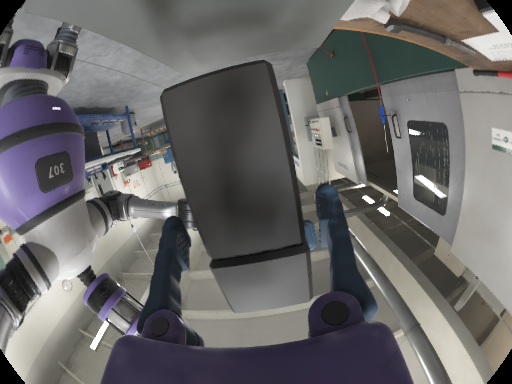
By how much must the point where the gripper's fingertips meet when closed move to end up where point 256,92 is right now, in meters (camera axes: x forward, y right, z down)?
(-0.048, 0.006, -0.071)

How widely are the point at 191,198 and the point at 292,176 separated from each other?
61mm

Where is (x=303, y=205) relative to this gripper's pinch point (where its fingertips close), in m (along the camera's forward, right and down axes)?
(6.437, 1.776, 0.485)

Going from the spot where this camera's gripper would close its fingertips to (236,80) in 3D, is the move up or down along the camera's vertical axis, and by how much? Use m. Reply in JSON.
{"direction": "up", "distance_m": 0.078}

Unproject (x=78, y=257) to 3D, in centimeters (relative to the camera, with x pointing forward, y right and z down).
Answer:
(28.3, -46.0, 17.0)

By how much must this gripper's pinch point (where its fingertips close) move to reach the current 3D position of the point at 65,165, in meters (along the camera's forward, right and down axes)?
(0.129, -0.464, -0.083)

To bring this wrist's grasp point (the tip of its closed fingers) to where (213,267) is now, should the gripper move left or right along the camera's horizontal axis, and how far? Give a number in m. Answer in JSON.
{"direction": "left", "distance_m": 0.025}

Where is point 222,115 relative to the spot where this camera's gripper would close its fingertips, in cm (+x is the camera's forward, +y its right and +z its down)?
(-4.4, -1.2, -5.9)

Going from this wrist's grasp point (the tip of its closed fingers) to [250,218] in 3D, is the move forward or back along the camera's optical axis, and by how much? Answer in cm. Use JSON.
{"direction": "back", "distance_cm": 2.6}

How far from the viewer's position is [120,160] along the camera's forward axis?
2.223 m

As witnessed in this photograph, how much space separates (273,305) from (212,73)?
0.173m

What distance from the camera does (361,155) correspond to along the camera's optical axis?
6.648 feet

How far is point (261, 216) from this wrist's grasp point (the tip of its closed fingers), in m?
0.028

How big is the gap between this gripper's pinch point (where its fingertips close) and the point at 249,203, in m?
0.031

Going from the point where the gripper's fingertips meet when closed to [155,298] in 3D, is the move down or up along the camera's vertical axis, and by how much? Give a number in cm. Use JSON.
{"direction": "down", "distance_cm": 3.2}

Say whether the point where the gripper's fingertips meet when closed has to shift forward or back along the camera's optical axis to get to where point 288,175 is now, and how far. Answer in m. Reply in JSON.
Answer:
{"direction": "back", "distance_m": 0.034}

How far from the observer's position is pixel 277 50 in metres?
0.160

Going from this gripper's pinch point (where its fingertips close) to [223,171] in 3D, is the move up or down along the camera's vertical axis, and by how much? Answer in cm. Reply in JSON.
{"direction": "up", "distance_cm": 3.0}

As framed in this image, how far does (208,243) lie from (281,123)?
8.7 centimetres

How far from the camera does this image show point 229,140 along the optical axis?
9.5 centimetres
